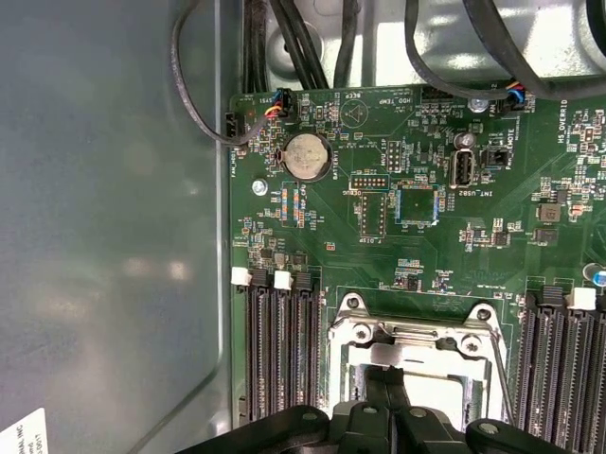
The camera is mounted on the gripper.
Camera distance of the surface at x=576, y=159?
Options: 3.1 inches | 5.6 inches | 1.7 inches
5.6 inches
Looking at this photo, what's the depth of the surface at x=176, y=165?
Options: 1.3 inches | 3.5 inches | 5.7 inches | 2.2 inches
5.7 inches
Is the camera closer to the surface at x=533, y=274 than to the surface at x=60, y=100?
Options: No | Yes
No
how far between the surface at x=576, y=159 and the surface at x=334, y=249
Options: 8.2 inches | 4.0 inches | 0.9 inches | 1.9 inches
4.0 inches
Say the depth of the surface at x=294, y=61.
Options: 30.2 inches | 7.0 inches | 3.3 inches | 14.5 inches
7.0 inches
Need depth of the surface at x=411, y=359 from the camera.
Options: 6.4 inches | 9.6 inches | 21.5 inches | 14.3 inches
6.4 inches
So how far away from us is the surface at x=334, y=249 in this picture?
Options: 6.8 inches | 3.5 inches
6.8 inches
